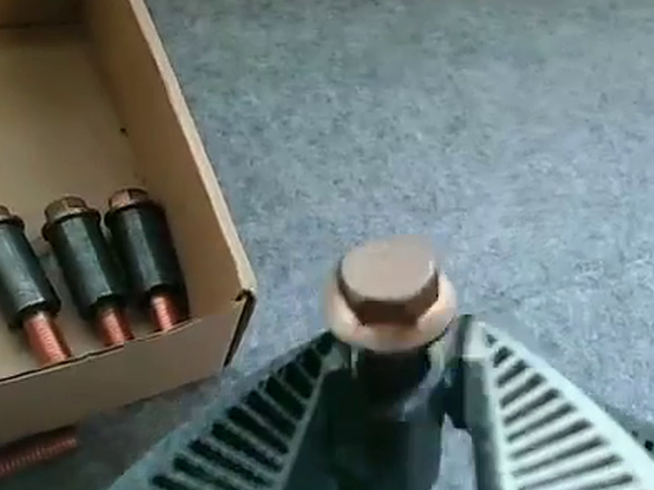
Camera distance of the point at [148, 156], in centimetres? 29.0 cm
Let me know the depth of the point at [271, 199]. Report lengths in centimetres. 32.2 cm
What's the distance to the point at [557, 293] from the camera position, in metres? 0.339 m
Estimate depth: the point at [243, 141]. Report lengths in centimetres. 33.4 cm
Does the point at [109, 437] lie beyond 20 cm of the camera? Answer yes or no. yes
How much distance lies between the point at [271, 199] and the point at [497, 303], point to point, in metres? 0.108 m
